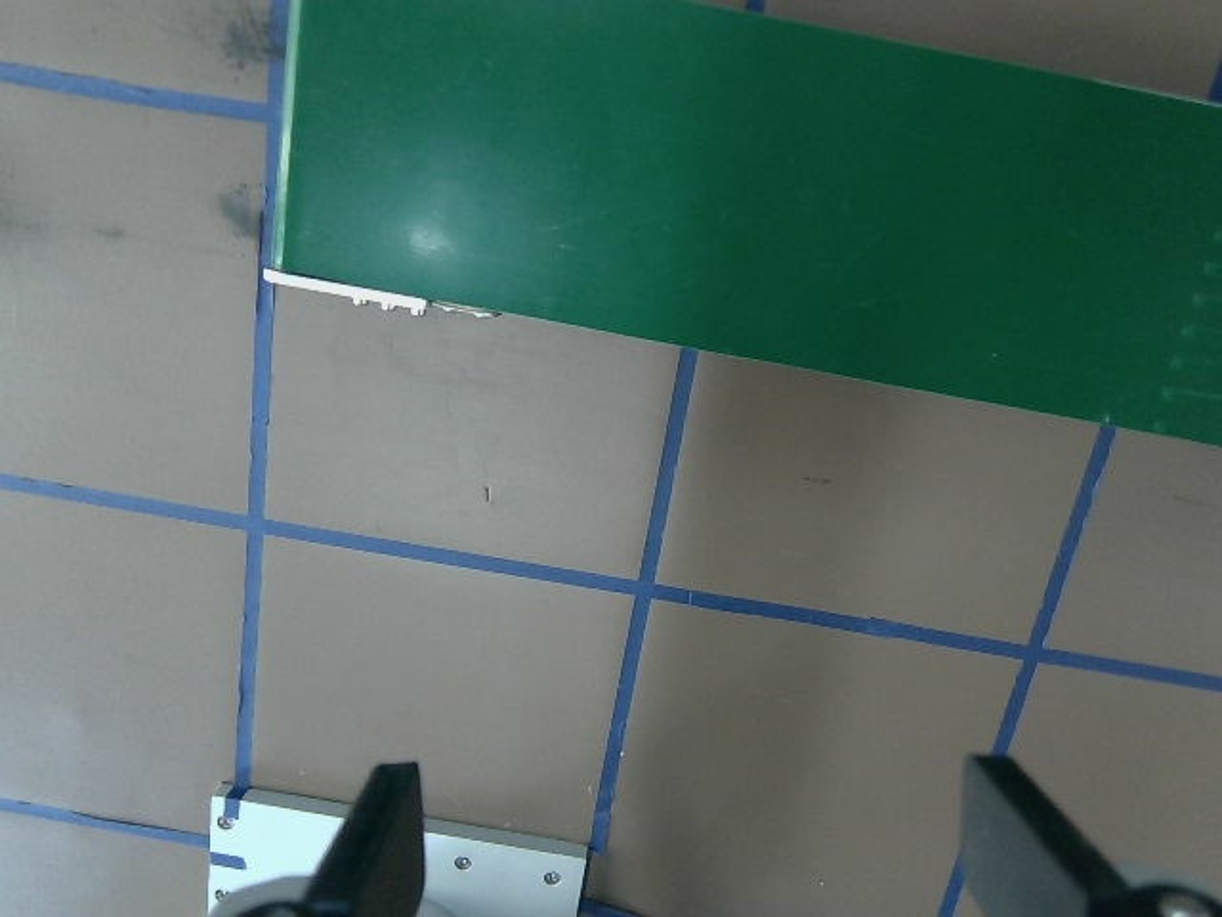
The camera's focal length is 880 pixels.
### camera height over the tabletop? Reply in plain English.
The lens's height over the tabletop is 495 mm.

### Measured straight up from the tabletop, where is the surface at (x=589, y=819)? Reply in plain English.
Relative to the tabletop, the height of the surface at (x=589, y=819) is 0 mm.

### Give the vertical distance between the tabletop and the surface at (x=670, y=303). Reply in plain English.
Relative to the tabletop, the height of the surface at (x=670, y=303) is 72 mm.

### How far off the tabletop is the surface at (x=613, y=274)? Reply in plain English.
Measured up from the tabletop, the surface at (x=613, y=274) is at 71 mm.

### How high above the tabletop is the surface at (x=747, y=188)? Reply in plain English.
Relative to the tabletop, the height of the surface at (x=747, y=188) is 69 mm.

